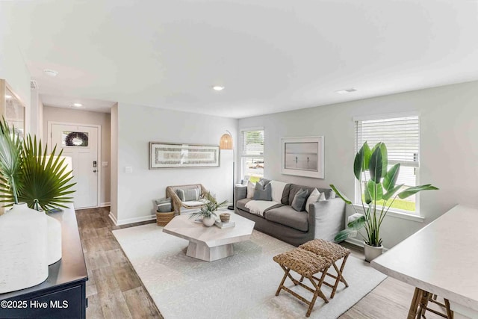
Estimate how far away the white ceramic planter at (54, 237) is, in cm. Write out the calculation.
Edge pixels: (52, 216), (53, 264)
Actual span ≈ 27.4 cm
Span in pixels = √((53 - 52)² + (264 - 216)²) = 48 px
Focal length ≈ 240 px
Depth = focal length · actual span / span in pixels = 240 · 27.4 / 48 = 137.0 cm
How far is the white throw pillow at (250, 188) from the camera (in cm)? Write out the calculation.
Edge pixels: (251, 181), (249, 198)
Actual span ≈ 37.1 cm
Span in pixels = √((251 - 249)² + (198 - 181)²) = 17 px
Depth = focal length · actual span / span in pixels = 240 · 37.1 / 17 = 523.8 cm
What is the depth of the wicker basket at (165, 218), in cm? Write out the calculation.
Edge pixels: (155, 216), (175, 216)
Actual span ≈ 38.8 cm
Span in pixels = 175 - 155 = 20 px
Depth = focal length · actual span / span in pixels = 240 · 38.8 / 20 = 465.6 cm
